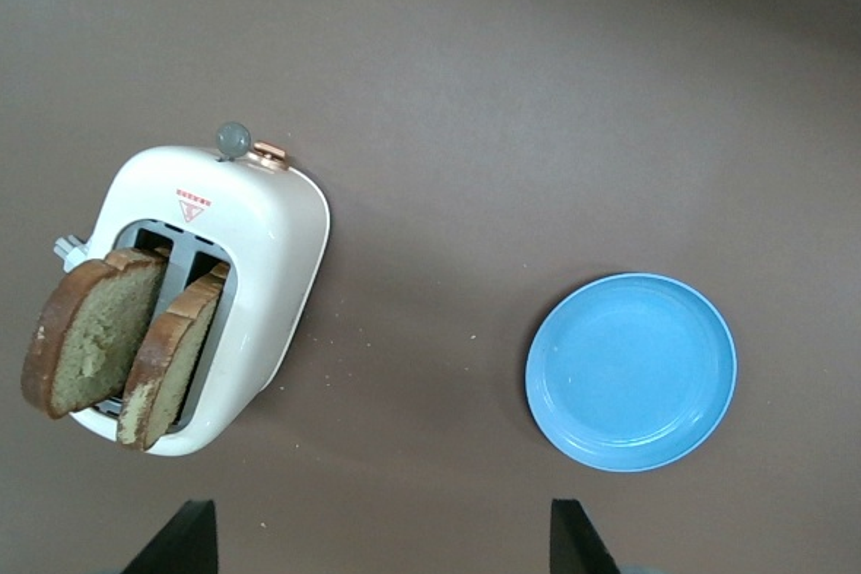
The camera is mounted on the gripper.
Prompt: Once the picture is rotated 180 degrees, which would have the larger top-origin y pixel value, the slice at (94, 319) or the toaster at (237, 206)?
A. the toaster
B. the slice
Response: A.

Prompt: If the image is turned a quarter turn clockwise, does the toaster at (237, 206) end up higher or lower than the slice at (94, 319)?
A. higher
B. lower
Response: B.

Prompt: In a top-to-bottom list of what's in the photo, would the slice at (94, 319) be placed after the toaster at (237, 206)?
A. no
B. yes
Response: B.

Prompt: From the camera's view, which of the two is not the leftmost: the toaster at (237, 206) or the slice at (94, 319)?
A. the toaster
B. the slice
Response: A.

